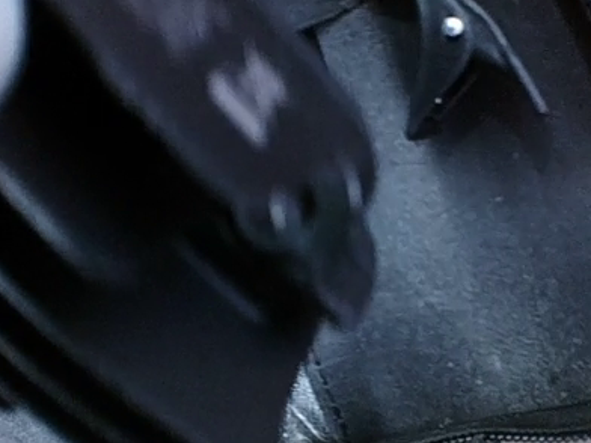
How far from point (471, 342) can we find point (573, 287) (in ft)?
0.083

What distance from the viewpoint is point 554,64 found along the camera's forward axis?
0.288 ft

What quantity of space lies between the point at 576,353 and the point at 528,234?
0.094 ft

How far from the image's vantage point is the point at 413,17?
0.093 meters

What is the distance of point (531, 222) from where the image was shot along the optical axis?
0.095m

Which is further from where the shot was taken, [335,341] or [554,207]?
[335,341]

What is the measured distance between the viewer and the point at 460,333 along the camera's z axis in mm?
105

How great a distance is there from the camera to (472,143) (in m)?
0.098

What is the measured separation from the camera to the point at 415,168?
0.102 metres

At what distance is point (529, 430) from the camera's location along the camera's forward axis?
9.8cm

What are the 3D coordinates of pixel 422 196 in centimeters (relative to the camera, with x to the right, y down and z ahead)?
(2.6, -0.5, 10.3)

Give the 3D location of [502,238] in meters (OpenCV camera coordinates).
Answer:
(0.042, 0.004, 0.098)

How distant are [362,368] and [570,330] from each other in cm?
4.7

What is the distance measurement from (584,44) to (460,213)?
4.3 centimetres

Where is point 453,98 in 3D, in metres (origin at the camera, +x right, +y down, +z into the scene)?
(0.029, -0.023, 0.090)

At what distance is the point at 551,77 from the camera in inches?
3.48

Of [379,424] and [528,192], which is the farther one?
[379,424]

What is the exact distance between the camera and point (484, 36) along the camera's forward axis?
3.22 inches

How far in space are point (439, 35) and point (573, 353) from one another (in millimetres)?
71

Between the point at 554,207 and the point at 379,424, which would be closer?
the point at 554,207
